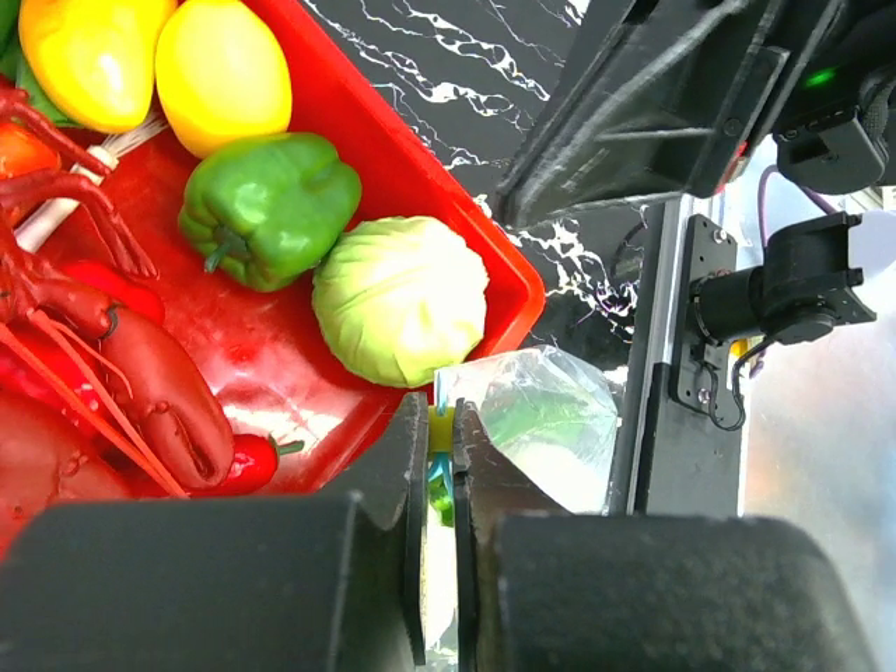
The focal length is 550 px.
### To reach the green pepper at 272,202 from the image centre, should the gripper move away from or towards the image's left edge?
towards

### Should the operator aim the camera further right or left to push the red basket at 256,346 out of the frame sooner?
right

